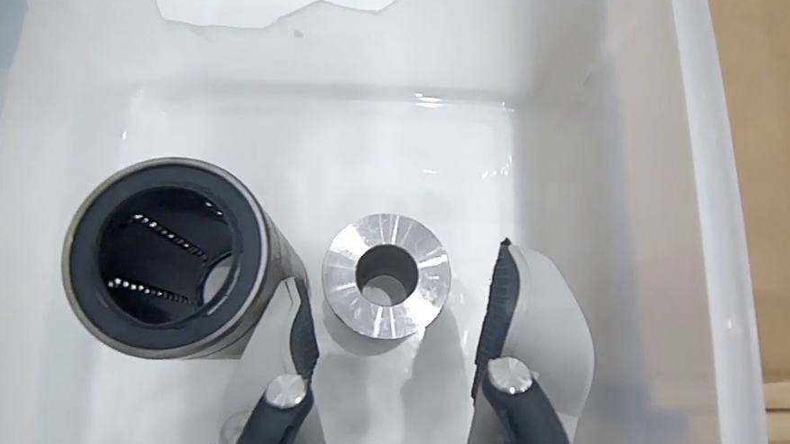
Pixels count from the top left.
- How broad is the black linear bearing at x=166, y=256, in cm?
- ~5.4 cm
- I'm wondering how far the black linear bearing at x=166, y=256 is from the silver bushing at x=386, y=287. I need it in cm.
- ~7.0 cm
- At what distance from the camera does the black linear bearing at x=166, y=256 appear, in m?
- ~0.135 m
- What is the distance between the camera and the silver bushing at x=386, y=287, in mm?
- ~141 mm
